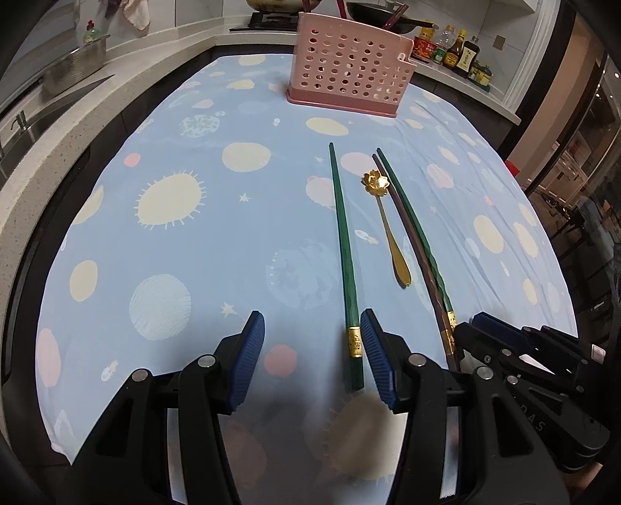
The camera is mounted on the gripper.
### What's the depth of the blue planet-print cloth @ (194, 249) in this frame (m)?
0.158

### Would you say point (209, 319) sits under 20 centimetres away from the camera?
Yep.

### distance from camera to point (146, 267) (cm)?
14.4

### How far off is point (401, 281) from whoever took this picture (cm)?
17.1

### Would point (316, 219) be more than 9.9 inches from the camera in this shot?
Nope.

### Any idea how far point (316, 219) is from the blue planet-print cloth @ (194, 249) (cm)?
9.7

